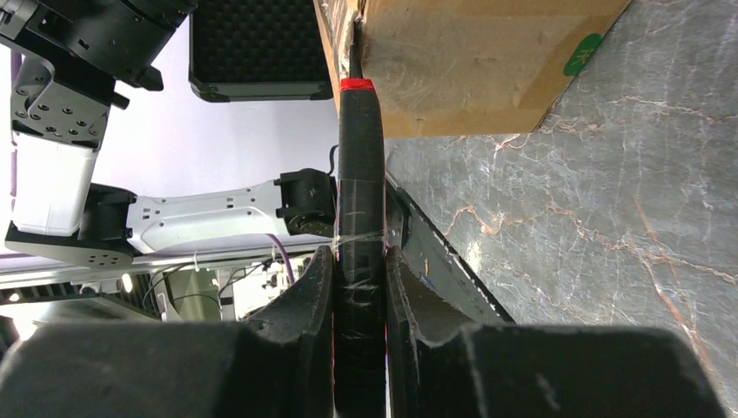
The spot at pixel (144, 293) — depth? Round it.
83 cm

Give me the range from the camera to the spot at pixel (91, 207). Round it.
45 cm

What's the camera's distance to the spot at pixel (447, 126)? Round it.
21 cm

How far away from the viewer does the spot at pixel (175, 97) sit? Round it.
71 cm

